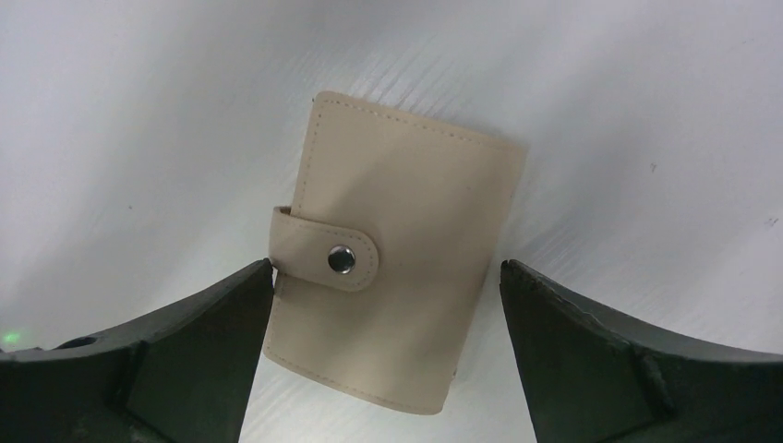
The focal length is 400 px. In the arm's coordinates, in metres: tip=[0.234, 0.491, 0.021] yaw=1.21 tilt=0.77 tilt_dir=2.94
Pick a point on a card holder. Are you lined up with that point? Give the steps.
Card holder: at (384, 233)
Where the gripper would land if lowered straight down: (385, 267)
Error right in the image ~ 0.002 m
Error up in the image ~ 0.016 m
Image right, in the arm's axes = (cos(yaw), sin(yaw)) = (cos(1.21), sin(1.21)) = (0.353, 0.936)
Image up, in the arm's axes = (-sin(yaw), cos(yaw)) = (-0.936, 0.353)
Move = error right * image right + error up * image up = 0.002 * (0.353, 0.936) + 0.016 * (-0.936, 0.353) = (-0.014, 0.008) m
Target = tip + move = (0.234, 0.491) + (-0.014, 0.008) = (0.220, 0.499) m
Length of the move = sqrt((-0.014)**2 + 0.008**2) = 0.016 m
Lined up (within 0.02 m)? 0.016 < 0.02, so yes
